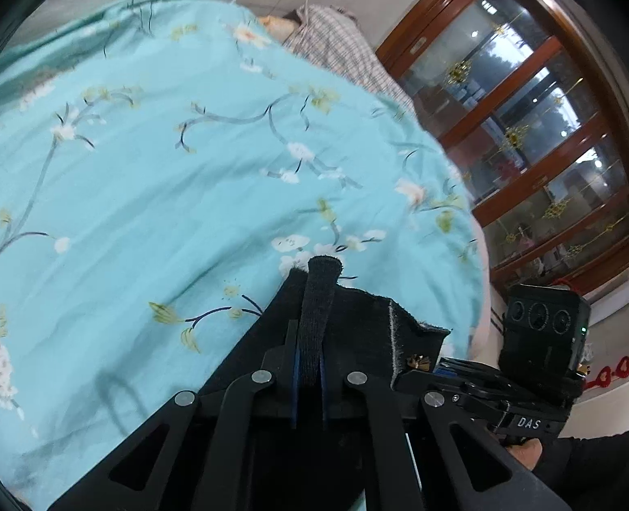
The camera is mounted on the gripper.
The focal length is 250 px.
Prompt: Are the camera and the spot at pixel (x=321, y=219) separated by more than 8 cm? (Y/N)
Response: Y

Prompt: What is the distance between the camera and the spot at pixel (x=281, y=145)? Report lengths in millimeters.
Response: 217 mm

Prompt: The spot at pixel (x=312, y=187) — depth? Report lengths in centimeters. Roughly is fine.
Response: 21 cm

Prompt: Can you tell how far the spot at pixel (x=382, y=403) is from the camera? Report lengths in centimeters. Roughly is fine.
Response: 6 cm

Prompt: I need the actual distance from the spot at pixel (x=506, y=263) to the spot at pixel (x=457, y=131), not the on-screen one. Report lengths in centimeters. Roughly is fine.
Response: 131 cm

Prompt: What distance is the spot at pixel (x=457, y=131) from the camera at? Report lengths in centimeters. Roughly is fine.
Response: 149 cm

